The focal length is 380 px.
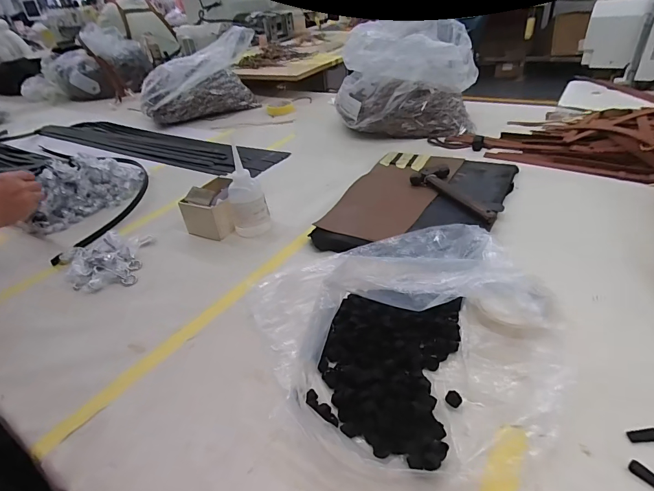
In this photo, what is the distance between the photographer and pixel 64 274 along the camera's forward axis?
616 millimetres

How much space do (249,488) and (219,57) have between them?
1360mm

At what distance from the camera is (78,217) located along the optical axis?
77.6cm

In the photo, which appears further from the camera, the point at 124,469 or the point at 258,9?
the point at 258,9

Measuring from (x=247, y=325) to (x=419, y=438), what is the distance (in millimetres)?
249

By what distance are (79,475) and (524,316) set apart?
0.45m

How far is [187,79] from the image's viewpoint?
4.096 ft

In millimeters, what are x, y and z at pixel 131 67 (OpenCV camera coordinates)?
(-838, -760, 1636)

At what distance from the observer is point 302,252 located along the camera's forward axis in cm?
61.4

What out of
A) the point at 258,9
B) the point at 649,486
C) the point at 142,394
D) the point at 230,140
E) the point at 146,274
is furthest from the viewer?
the point at 258,9

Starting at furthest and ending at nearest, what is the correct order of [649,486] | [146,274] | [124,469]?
[146,274]
[124,469]
[649,486]

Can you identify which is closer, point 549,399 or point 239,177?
point 549,399

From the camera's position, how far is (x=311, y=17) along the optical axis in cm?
187.6

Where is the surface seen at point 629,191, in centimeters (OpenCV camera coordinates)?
(53.7, -9.6, 68.0)

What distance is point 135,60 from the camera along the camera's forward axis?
5.526 ft

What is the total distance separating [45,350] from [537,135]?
3.280ft

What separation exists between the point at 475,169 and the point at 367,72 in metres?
0.36

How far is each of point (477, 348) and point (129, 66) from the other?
1804mm

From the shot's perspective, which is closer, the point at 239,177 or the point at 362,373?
the point at 362,373

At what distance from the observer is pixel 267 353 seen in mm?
453

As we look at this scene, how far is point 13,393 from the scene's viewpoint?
1.466 ft

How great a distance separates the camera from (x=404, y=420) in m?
0.35

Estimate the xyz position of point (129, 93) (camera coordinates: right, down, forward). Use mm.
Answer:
(-823, -631, 1591)
